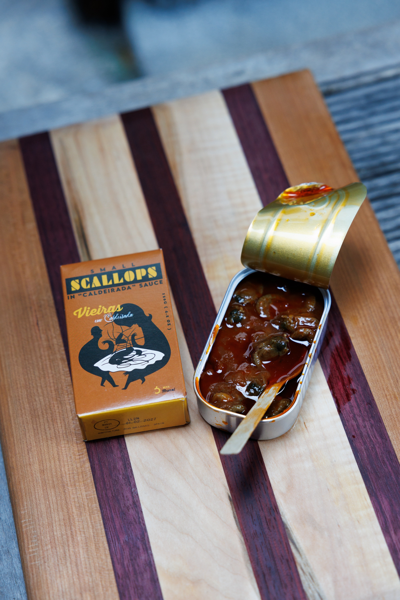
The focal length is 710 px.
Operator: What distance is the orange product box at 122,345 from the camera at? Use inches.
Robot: Roughly 16.1 in.
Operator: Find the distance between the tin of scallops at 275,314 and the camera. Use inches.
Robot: Roughly 16.7 in.
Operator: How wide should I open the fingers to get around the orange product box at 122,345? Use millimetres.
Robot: Roughly 61 mm.
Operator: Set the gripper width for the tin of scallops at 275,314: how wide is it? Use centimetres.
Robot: Roughly 6.0 cm.
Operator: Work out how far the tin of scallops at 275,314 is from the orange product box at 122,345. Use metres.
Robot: Roughly 0.092 m.
